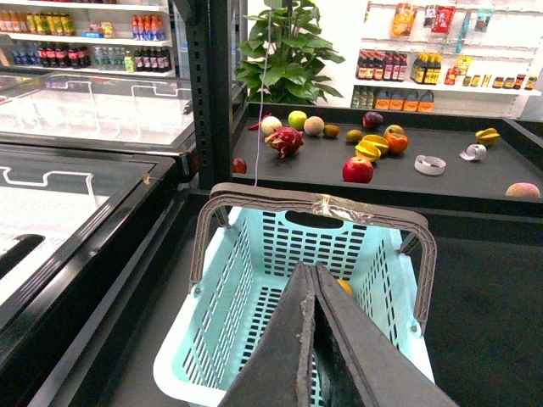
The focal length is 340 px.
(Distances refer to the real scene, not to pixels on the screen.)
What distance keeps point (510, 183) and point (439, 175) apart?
0.781 ft

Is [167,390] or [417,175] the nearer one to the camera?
[167,390]

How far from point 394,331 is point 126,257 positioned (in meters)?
0.484

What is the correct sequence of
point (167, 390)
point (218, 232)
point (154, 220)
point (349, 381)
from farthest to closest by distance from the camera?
point (154, 220), point (218, 232), point (167, 390), point (349, 381)

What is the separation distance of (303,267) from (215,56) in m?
0.752

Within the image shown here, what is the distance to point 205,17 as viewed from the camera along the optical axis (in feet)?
2.248

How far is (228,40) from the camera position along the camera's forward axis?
731 millimetres

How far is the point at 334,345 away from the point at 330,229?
0.564 m

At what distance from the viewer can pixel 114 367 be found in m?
0.529

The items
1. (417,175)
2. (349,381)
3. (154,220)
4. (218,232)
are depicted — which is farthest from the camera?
(417,175)

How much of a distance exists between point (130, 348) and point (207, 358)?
0.190 metres

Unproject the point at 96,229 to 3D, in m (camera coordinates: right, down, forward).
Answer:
(-0.312, 0.038, 0.600)

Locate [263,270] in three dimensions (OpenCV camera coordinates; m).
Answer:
(-0.016, 0.130, 0.703)

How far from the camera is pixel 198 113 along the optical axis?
795mm

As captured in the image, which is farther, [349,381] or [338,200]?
[338,200]

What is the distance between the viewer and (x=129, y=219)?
2.115 feet

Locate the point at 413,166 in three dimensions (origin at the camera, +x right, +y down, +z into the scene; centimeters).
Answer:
(52.9, -15.5, 125.6)

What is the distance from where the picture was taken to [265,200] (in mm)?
406

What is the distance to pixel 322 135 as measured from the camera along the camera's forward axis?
1.455m

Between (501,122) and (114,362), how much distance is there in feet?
5.796

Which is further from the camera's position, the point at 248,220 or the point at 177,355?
the point at 248,220

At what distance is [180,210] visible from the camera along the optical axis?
32.72 inches

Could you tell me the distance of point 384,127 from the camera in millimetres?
1556
